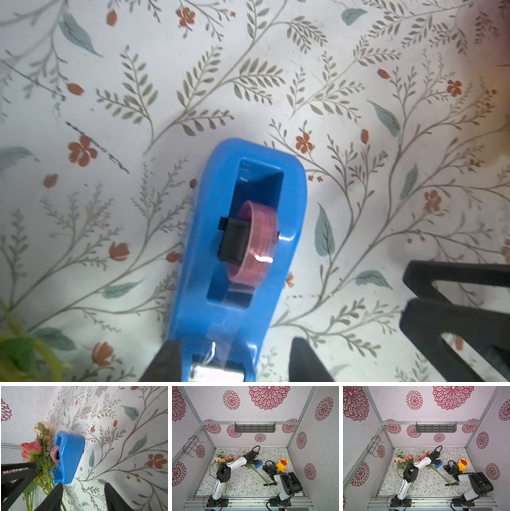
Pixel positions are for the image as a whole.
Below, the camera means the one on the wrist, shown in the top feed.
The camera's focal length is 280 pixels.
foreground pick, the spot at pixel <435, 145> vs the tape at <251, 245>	The tape at <251, 245>.
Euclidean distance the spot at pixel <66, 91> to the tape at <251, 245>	138 mm.
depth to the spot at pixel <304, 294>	176 mm.
